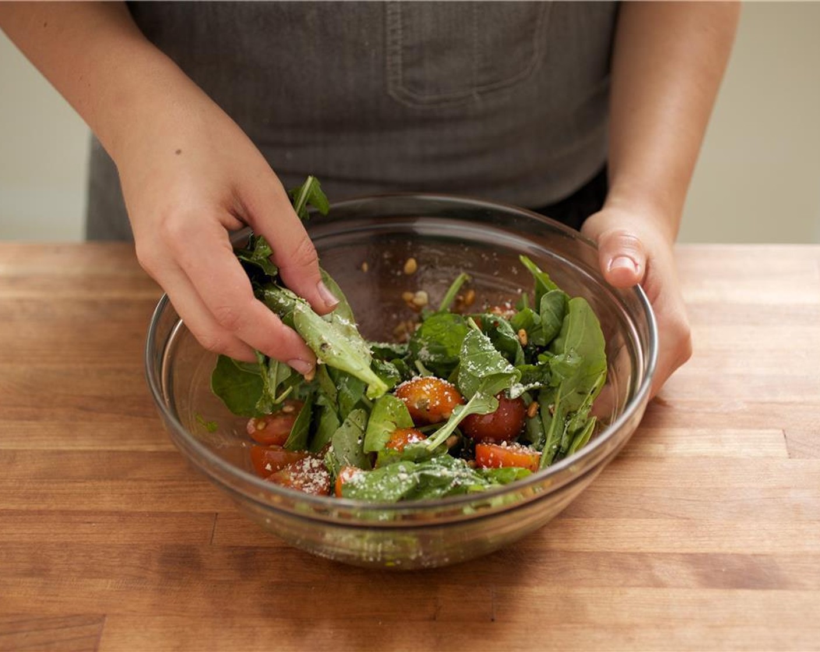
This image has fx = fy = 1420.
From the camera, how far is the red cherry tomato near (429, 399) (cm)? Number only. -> 69.8
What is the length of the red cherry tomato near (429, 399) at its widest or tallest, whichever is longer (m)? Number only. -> 0.034
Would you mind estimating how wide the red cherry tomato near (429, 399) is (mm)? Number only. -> 24
